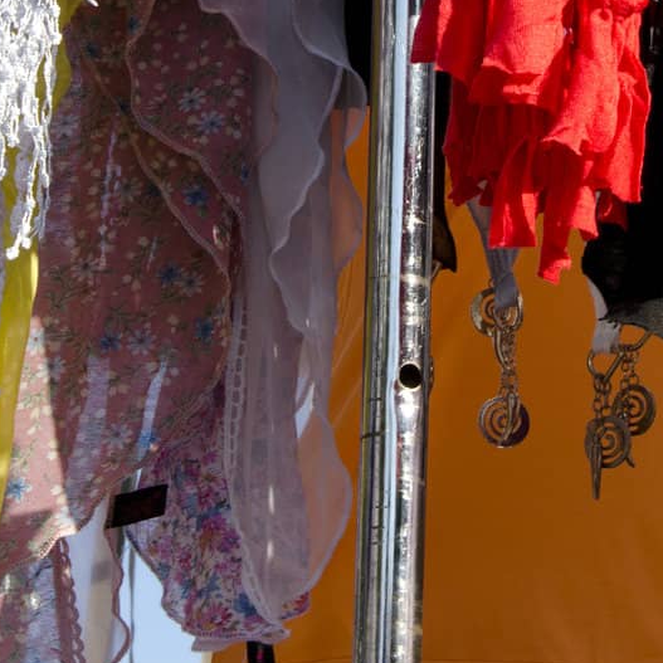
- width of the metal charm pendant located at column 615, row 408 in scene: 0.04 m
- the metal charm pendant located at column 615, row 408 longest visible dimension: 0.12 m
